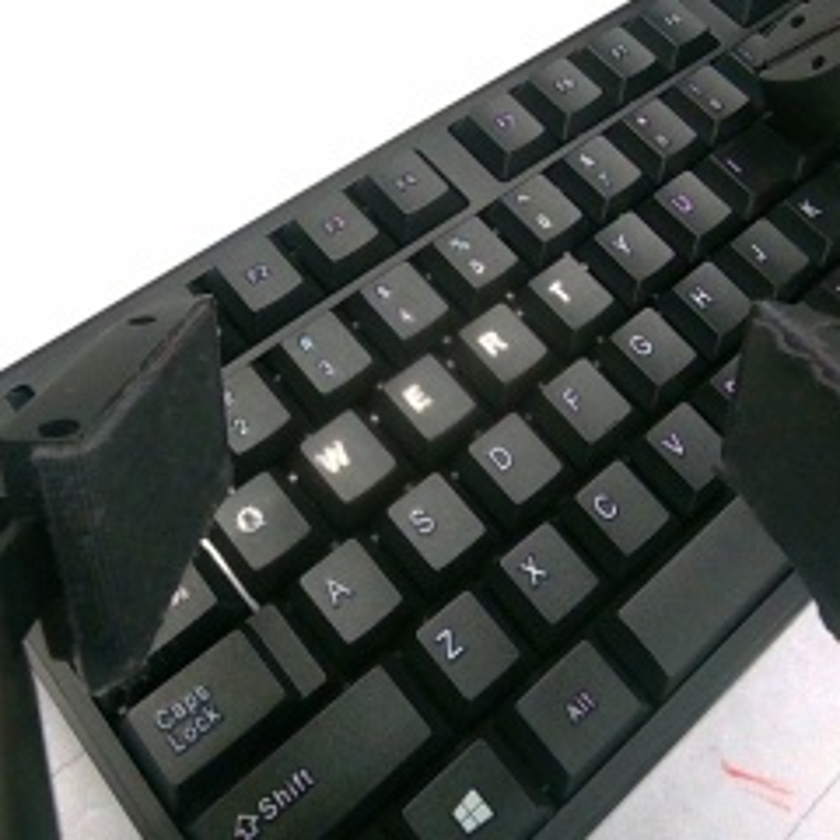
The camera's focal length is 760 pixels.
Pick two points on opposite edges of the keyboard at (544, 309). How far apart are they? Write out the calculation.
Physical span ≈ 13.0 cm
Endpoints: (430, 118), (752, 655)
Span in pixels = √((752 − 430)² + (655 − 118)²) = 626 px
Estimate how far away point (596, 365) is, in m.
0.152
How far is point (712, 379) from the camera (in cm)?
15.0
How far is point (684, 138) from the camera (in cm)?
17.2
